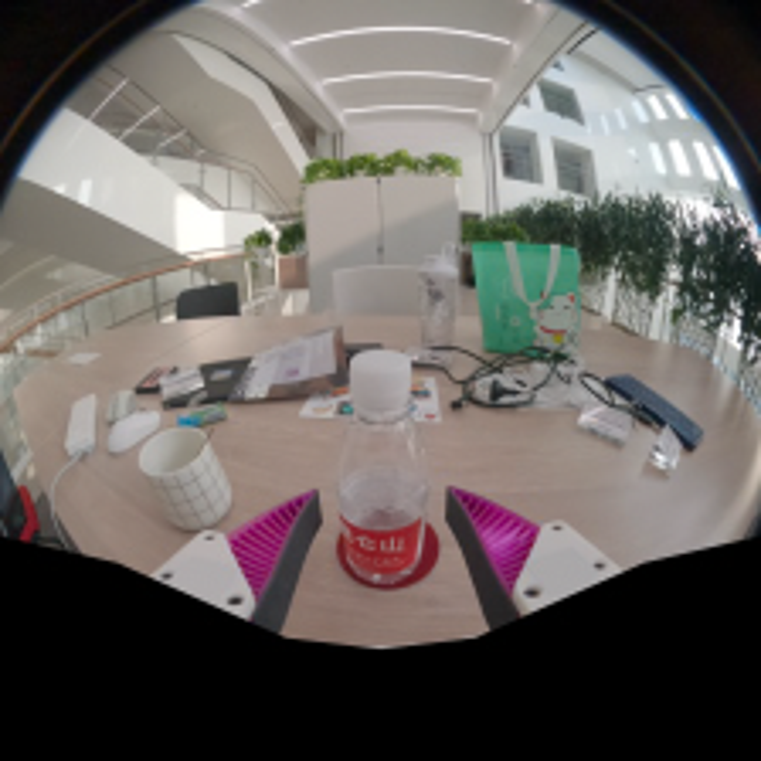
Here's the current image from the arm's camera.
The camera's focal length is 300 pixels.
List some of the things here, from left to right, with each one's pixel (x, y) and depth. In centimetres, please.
1. white grid mug: [191, 487]; 21.0 cm
2. green potted plant: [259, 246]; 291.6 cm
3. green potted plant: [290, 246]; 298.9 cm
4. green potted plant: [317, 171]; 248.4 cm
5. green potted plant: [365, 164]; 245.3 cm
6. clear water bottle: [382, 460]; 14.2 cm
7. white chair: [392, 290]; 107.4 cm
8. green potted plant: [399, 161]; 241.7 cm
9. red round coaster: [429, 555]; 21.5 cm
10. clear plastic water bottle: [436, 276]; 57.5 cm
11. green potted plant: [439, 164]; 242.1 cm
12. green potted plant: [497, 229]; 265.2 cm
13. green gift bag: [528, 293]; 56.7 cm
14. black cable: [555, 358]; 57.1 cm

